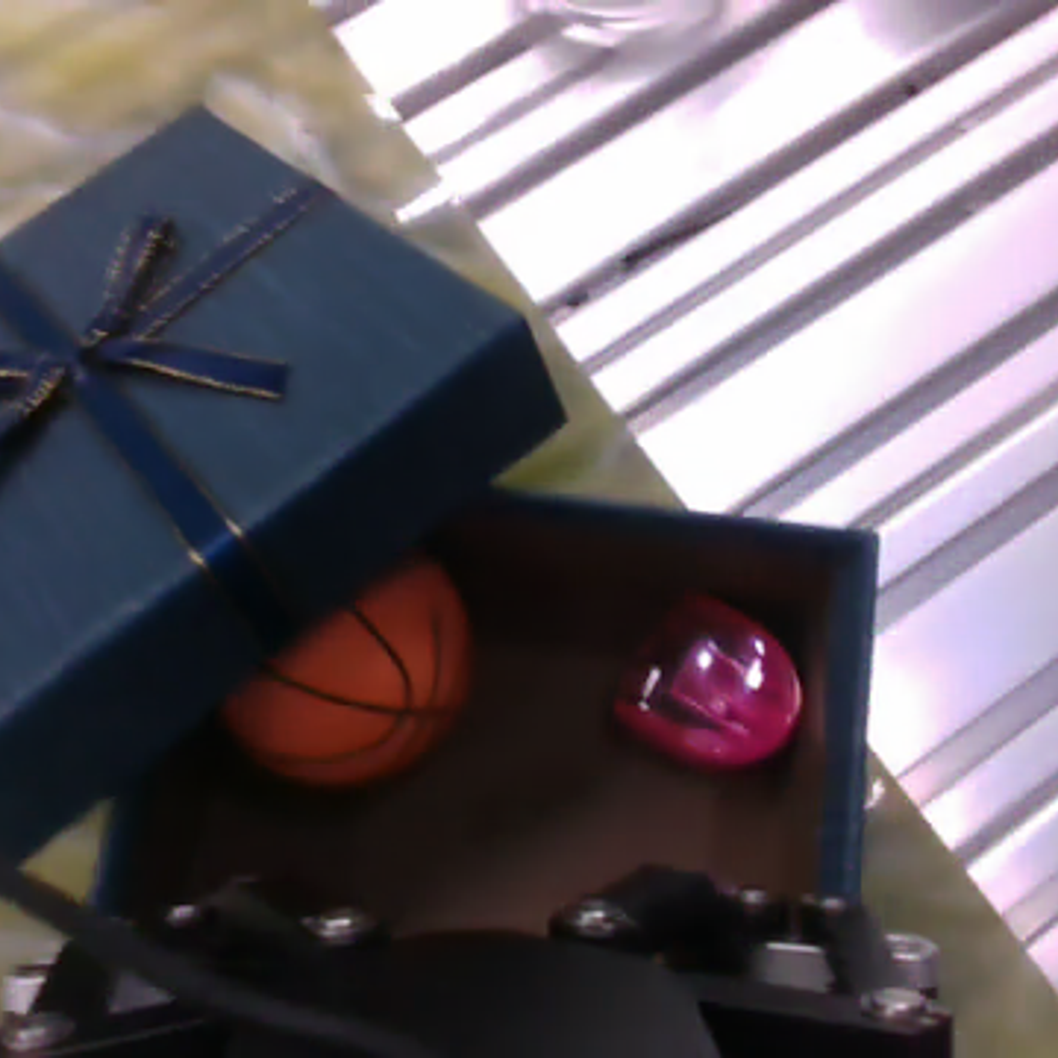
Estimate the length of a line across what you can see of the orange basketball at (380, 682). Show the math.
Physical size ≈ 5.3 cm
Opposite edges: (270, 768), (462, 618)
Size in pixels = √((462 − 270)² + (768 − 618)²) = 244 px
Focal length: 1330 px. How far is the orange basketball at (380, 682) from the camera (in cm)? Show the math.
Depth = focal length × physical size ÷ size in pixels = 1330 × 5.3 ÷ 244 = 28.9 cm
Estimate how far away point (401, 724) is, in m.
0.286
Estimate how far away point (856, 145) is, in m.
0.388
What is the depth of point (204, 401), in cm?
27.0
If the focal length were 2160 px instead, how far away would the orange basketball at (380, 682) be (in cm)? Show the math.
Depth = focal length × physical size ÷ size in pixels = 2160 × 5.3 ÷ 244 = 46.9 cm
